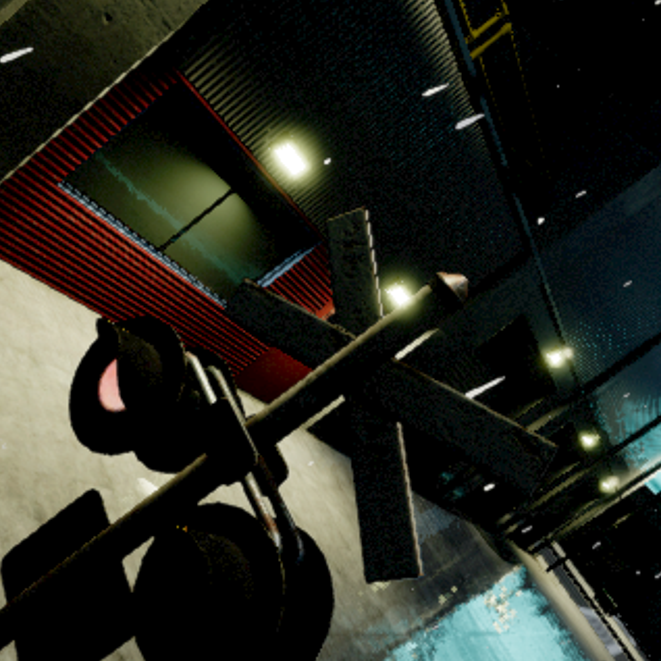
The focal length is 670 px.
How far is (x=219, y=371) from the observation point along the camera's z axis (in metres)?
2.10

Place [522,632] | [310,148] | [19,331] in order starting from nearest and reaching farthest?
[19,331] < [310,148] < [522,632]

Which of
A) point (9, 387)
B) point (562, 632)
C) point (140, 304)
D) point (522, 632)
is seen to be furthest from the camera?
point (562, 632)

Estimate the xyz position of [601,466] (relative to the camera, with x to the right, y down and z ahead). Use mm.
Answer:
(9957, 4990, 24824)

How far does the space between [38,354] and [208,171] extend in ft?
8.61

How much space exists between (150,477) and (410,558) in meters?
4.87

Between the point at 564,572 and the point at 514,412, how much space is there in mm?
35031

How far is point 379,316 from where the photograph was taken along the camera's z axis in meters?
1.94

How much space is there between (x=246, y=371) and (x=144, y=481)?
4.23 metres

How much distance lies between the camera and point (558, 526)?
30.7 m

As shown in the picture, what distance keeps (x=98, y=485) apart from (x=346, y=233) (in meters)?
4.03

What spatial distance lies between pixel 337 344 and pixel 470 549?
17879 mm

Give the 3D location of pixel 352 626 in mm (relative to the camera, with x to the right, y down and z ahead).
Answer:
(244, 3456, 7864)

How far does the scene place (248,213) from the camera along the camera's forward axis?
7.78 m

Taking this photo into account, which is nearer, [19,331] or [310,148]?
[19,331]

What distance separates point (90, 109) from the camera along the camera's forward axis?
580cm

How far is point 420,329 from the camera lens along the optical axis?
5.80ft

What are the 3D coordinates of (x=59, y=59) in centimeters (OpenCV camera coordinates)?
(-215, -214, 516)

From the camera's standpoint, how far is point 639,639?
70.2 m

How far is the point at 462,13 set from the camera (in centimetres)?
780

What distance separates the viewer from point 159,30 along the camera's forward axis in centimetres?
536

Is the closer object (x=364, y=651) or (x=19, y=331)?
(x=19, y=331)

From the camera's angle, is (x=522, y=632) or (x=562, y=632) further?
(x=562, y=632)
